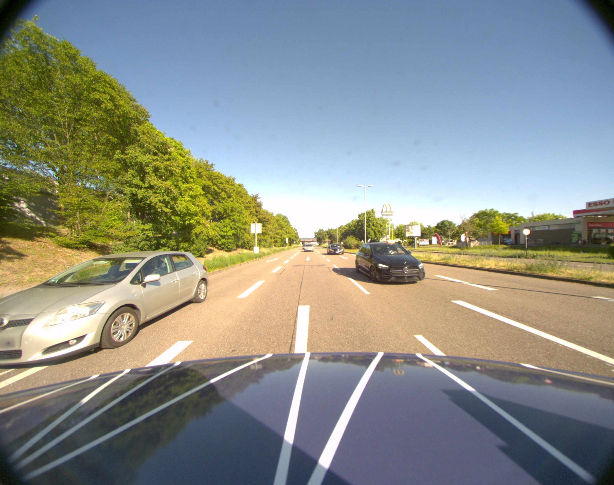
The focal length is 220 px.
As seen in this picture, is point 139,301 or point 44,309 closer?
point 44,309

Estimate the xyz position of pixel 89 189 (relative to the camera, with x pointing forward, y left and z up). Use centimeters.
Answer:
(1486, 1505, 383)

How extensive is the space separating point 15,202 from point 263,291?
43.3ft

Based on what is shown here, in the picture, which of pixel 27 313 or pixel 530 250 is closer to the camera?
pixel 27 313

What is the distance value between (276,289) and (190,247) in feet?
44.4

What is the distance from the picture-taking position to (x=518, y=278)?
8.76 meters

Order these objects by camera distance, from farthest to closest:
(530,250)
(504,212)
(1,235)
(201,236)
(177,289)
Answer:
1. (504,212)
2. (530,250)
3. (201,236)
4. (1,235)
5. (177,289)

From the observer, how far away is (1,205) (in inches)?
362

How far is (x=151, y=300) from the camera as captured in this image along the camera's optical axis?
4.20m

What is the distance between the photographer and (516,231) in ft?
167

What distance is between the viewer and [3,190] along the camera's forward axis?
1009 centimetres

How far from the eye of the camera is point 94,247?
42.9ft

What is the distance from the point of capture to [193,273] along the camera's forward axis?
588cm

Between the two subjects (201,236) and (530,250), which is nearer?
(201,236)

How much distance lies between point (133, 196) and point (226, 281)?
29.7 feet

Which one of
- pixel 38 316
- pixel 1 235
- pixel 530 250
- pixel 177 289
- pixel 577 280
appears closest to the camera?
pixel 38 316

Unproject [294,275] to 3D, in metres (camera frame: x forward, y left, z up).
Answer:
(11.34, 0.73, -1.63)

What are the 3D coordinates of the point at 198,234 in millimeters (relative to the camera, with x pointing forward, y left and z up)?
(18789, 9599, 885)

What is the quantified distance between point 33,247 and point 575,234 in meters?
58.3

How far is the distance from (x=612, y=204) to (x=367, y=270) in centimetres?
3644

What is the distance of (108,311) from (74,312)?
0.36m

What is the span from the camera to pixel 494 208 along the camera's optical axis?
65.1m

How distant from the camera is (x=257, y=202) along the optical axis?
42704 millimetres
